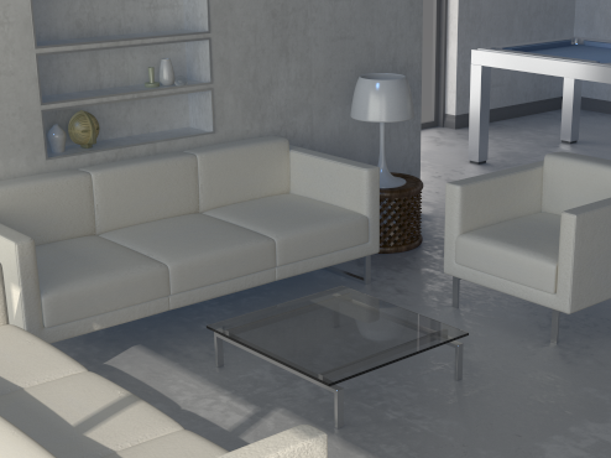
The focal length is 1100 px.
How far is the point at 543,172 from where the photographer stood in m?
5.31

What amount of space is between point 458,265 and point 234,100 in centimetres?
152

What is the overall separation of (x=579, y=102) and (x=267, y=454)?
6.60 metres

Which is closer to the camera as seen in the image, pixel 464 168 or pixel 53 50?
pixel 53 50

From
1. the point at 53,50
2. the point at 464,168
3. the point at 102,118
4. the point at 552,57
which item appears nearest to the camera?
the point at 53,50

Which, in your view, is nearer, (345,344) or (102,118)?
(345,344)

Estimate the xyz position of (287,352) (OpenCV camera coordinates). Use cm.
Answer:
(-7, 47, 417)

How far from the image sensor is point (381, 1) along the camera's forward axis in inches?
246

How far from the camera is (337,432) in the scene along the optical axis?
3.93m

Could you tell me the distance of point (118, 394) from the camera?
341cm

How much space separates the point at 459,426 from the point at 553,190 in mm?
1727

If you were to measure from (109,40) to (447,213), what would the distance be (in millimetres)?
1765

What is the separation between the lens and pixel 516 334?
479 centimetres

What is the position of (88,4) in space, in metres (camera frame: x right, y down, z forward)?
(-1.03, -1.06, 5.36)

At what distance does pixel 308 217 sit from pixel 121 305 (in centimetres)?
111

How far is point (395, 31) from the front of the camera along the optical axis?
20.9ft

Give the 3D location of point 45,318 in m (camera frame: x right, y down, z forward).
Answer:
(-1.02, 0.35, 4.36)

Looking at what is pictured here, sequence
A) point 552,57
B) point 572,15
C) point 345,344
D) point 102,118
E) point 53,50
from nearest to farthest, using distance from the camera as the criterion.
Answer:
1. point 345,344
2. point 53,50
3. point 102,118
4. point 552,57
5. point 572,15

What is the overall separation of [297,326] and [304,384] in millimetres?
243

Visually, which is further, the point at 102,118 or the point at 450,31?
the point at 450,31

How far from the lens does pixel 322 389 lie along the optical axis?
169 inches

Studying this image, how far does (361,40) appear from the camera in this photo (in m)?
6.21

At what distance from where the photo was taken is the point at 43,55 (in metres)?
5.04
